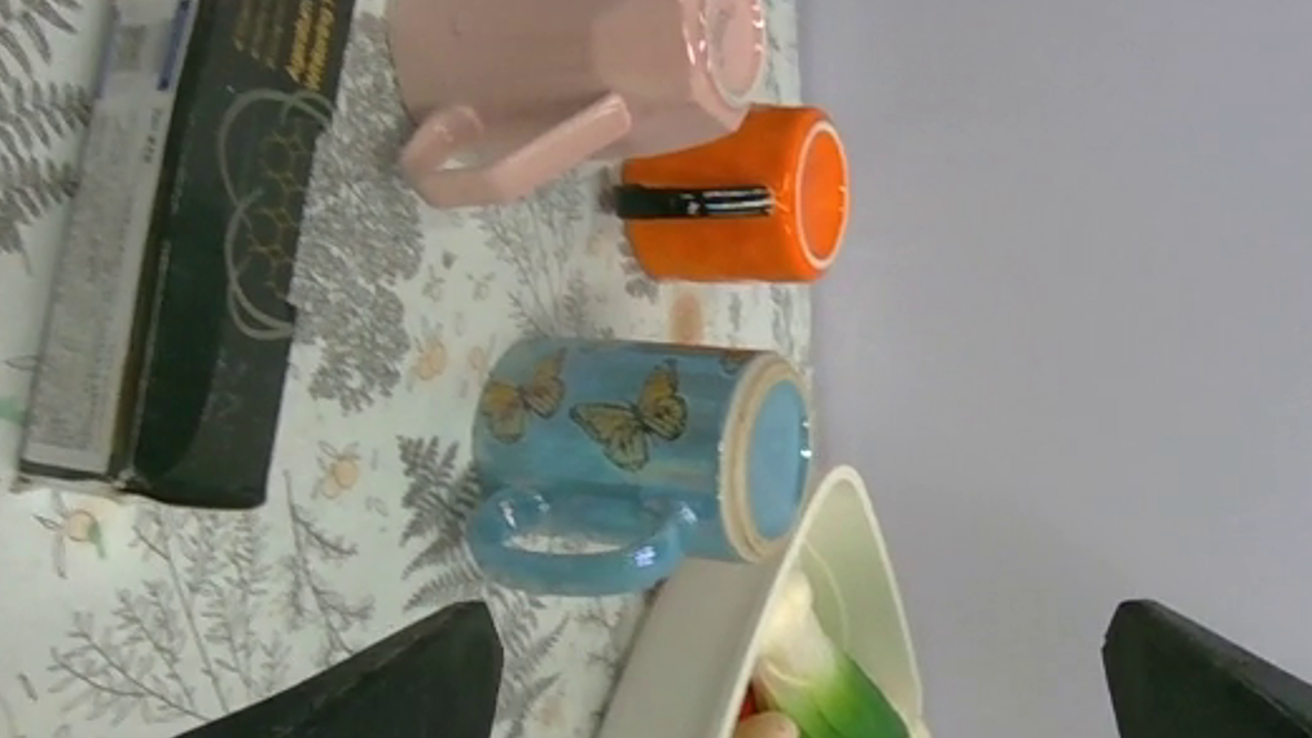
<question>What's the blue mug at (643, 437)'s width?</question>
<answer>The blue mug at (643, 437): about 0.131 meters.</answer>
<question>depth from camera for the pink mug at (577, 28)</question>
<answer>Roughly 0.343 meters from the viewpoint.</answer>
<question>Please tell me the depth of the blue mug at (643, 437) as seen from the camera.</question>
<answer>Around 0.406 meters.</answer>
